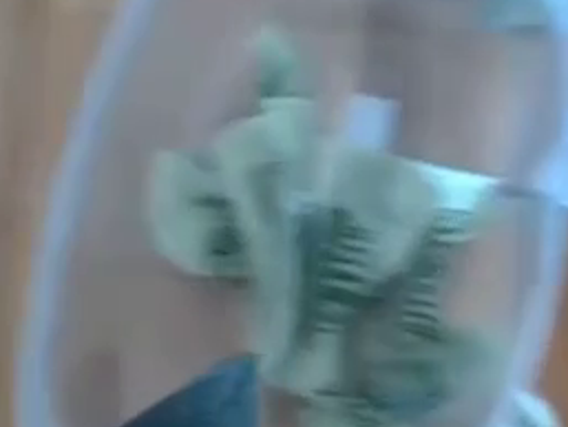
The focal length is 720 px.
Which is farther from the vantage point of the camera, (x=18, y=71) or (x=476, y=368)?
(x=18, y=71)

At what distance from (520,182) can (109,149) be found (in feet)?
0.362

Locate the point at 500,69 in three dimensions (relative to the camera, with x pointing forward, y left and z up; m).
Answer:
(0.190, -0.059, 0.039)

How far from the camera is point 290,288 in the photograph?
0.179 m

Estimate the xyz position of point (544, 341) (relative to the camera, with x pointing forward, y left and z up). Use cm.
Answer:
(17.2, -6.6, -3.2)

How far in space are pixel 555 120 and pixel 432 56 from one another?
38mm

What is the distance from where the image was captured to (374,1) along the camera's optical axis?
0.657ft

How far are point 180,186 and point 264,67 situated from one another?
0.041 metres

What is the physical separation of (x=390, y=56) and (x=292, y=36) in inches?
1.08

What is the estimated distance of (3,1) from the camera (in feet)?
0.716

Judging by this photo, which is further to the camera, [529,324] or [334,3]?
[334,3]

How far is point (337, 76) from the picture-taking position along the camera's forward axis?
0.196m

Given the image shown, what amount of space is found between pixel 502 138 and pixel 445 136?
15 mm

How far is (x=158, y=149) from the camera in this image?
20.0 cm

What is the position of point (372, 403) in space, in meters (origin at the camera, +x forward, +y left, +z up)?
(0.174, -0.022, -0.047)

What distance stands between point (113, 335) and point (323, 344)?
0.179ft

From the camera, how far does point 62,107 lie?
20.7 centimetres

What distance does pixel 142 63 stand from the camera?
207 millimetres

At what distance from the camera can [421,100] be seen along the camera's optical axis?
0.628 ft

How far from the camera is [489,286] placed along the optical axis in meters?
0.177

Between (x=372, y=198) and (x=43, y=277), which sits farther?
(x=43, y=277)
